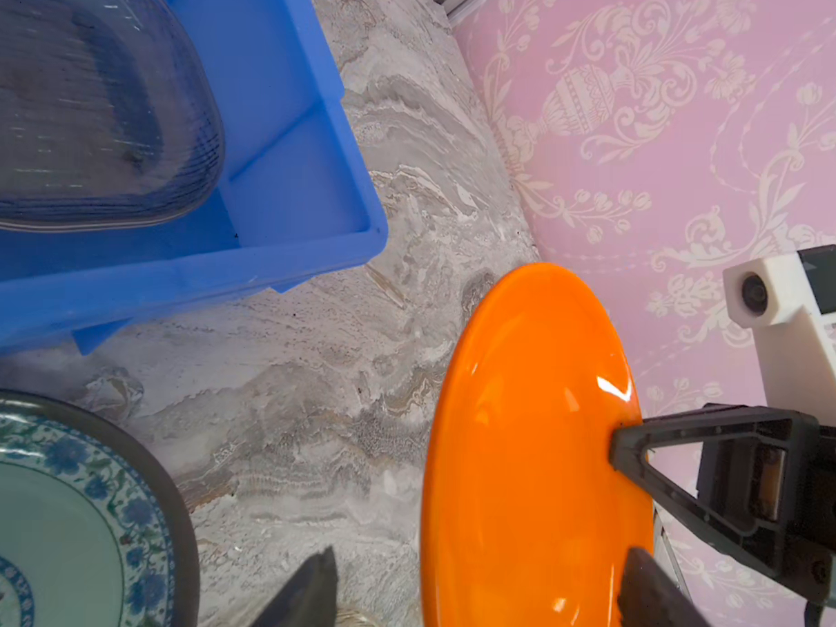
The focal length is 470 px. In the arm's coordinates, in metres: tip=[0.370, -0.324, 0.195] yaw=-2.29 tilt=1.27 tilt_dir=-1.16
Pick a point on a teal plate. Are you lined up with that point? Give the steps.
Teal plate: at (12, 567)
Where the gripper would land, going straight down: (122, 597)
Offset right in the image ~ -0.036 m
Offset up in the image ~ 0.007 m
Image right, in the arm's axes = (cos(yaw), sin(yaw)) = (cos(-2.29), sin(-2.29)) = (-0.659, -0.752)
Image up, in the arm's axes = (-sin(yaw), cos(yaw)) = (0.752, -0.659)
Move = offset right * image right + offset up * image up = -0.036 * (-0.659, -0.752) + 0.007 * (0.752, -0.659) = (0.029, 0.022) m
New position = tip + move = (0.370, -0.324) + (0.029, 0.022) = (0.399, -0.302) m
Distance to move = sqrt(0.029**2 + 0.022**2) = 0.036 m
Lined up (within 0.02 m)? 0.036 >= 0.02, so no
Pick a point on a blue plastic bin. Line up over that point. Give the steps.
Blue plastic bin: at (275, 222)
Where the gripper would land, going straight down: (122, 597)
Offset right in the image ~ 0.002 m
Offset up in the image ~ 0.166 m
Image right, in the arm's axes = (cos(yaw), sin(yaw)) = (cos(-2.29), sin(-2.29)) = (-0.659, -0.752)
Image up, in the arm's axes = (-sin(yaw), cos(yaw)) = (0.752, -0.659)
Move = offset right * image right + offset up * image up = 0.002 * (-0.659, -0.752) + 0.166 * (0.752, -0.659) = (0.124, -0.111) m
New position = tip + move = (0.370, -0.324) + (0.124, -0.111) = (0.494, -0.435) m
Distance to move = sqrt(0.124**2 + (-0.111)**2) = 0.166 m
Already lined up (within 0.02 m)? 0.166 >= 0.02, so no
